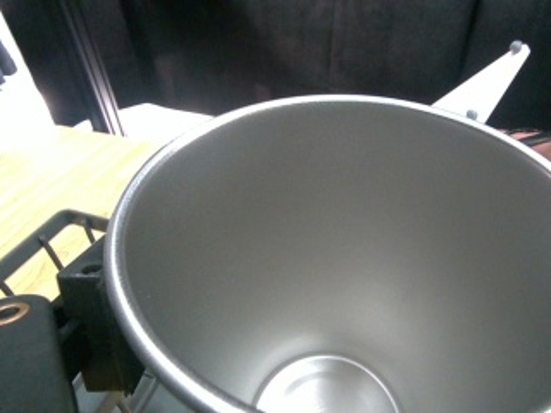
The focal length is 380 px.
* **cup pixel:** 371,258
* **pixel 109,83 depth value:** 53.1 inches
